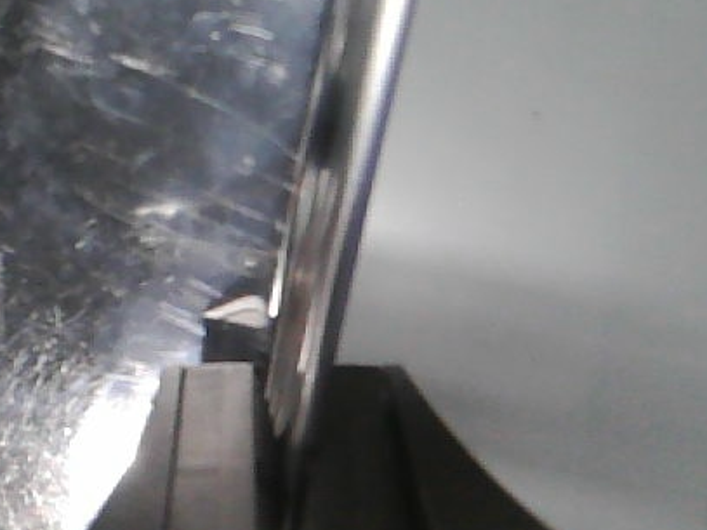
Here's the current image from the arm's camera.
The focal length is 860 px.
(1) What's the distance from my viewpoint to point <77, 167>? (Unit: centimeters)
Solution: 14.3 centimetres
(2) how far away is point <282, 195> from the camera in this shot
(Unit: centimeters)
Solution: 13.9 centimetres
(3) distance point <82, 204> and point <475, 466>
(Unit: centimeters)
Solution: 8.5 centimetres
